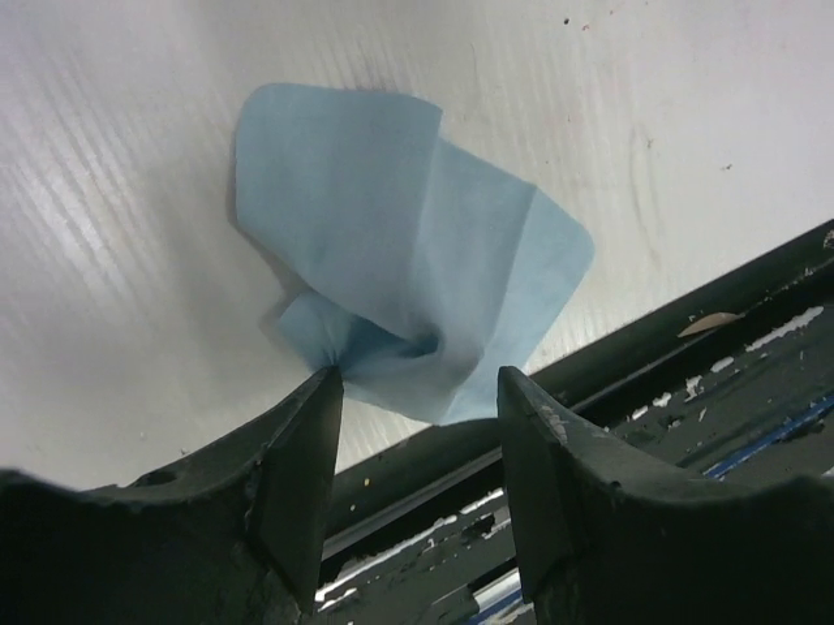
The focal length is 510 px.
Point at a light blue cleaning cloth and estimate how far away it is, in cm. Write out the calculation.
Position in the image: (441, 266)
Opposite edges: (237, 137), (531, 352)
Size in the image = sqrt((531 - 237)**2 + (352 - 137)**2) = 364 px
True size ~ 11.4 cm
Distance from the camera = focal length * true size / size in the image = 510 * 11.4 / 364 = 16.0 cm
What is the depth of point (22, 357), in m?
0.12
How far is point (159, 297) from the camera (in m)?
0.13
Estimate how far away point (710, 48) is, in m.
0.17
